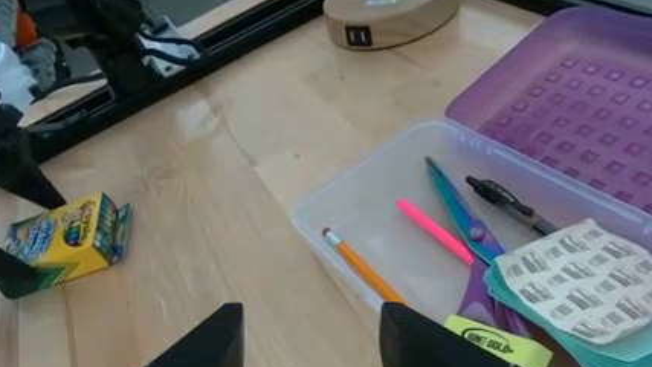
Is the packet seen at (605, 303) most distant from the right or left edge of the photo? left
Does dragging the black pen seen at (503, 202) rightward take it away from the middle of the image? yes
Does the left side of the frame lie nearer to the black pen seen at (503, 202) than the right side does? no
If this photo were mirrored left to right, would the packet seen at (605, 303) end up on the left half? yes
